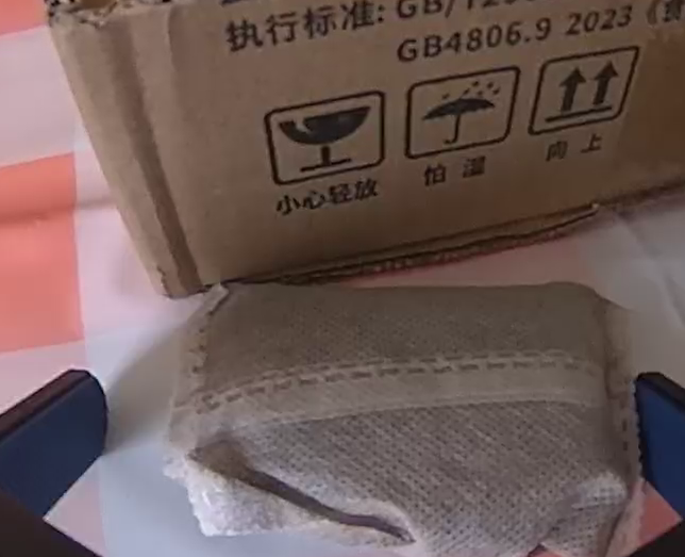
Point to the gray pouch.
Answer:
(405, 435)

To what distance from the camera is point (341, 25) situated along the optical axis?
0.114 meters

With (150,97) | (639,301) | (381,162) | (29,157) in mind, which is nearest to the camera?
(150,97)

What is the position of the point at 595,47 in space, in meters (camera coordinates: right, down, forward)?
(0.044, -0.040, 0.129)

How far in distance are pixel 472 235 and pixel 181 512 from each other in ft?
0.274

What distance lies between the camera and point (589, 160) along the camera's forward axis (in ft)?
0.515

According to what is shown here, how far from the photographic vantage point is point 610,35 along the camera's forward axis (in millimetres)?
128

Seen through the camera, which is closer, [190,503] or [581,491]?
[581,491]

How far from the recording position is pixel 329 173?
142mm

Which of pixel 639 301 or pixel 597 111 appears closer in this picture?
pixel 597 111

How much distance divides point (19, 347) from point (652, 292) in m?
0.139

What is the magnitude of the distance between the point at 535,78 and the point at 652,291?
0.202 feet

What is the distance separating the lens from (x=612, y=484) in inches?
4.66

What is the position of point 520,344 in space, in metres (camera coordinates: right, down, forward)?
(0.031, 0.012, 0.137)

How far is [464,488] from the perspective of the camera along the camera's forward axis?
12.3cm

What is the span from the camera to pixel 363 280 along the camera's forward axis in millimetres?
170

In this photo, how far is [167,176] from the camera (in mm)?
133
